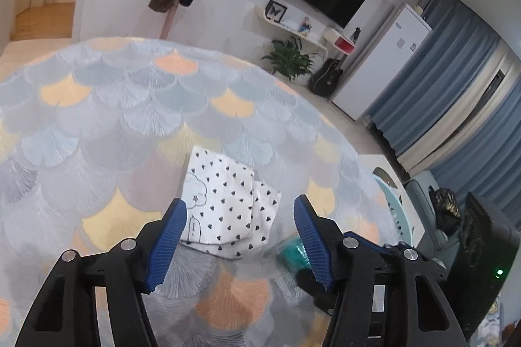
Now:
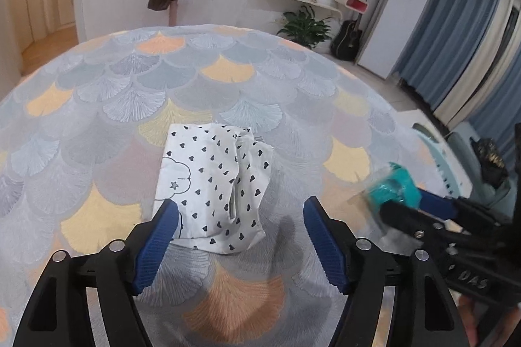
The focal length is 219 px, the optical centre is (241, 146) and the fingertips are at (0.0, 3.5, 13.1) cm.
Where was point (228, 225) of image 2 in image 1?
[244, 238]
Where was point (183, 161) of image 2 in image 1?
[202, 180]
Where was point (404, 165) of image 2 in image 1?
[362, 206]
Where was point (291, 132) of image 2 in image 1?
[279, 169]
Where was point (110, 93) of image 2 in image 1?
[130, 103]
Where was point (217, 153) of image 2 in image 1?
[231, 182]
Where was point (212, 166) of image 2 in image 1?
[225, 190]
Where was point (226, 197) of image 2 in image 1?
[245, 218]
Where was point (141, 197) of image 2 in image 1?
[162, 206]
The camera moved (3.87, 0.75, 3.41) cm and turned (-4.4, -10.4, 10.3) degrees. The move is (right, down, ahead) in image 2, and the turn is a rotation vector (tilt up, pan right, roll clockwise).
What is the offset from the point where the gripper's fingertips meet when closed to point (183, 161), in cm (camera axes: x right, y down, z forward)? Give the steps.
Same point in image 1: (202, 180)
Lens distortion: small
Without the rotation = (202, 180) rotated by (4.4, 10.4, -10.3) degrees = (247, 165)
Shift in x = 247 − 183 = 64 px
Pixels from centre = 247 − 241 = 6 px
Depth = (focal length × move right − pixels from centre × move ahead) / shift = (219 × 3.87 − 6 × 3.41) / 64 = (847.53 − 20.46) / 64 = 827.07 / 64 = 12.9 cm
Right of the camera = (x − centre x) × depth / focal length = (183 − 241) × 12.9 / 219 = -3.4 cm
Down from the camera = (y − centre y) × depth / focal length = (161 − 146) × 12.9 / 219 = 0.9 cm
From the fingertips = (right, down, depth) − fingertips = (-3.4, 0.9, 12.9) − (0.0, 3.5, 13.1) = (-3.4, -2.6, -0.2) cm
Would the fingertips close on that exact spot? no
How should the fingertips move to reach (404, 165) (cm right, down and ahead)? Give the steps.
Same point in image 1: (362, 206)
Lens distortion: too large to triangulate
Depth ≈ 18.7 cm
Right of the camera ≈ 17.7 cm
Down from the camera ≈ 2.0 cm
From the fingertips = (right, down, depth) − fingertips = (17.7, 2.0, 18.7) − (0.0, 3.5, 13.1) = (17.7, -1.5, 5.6) cm
Would the fingertips close on that exact spot? no
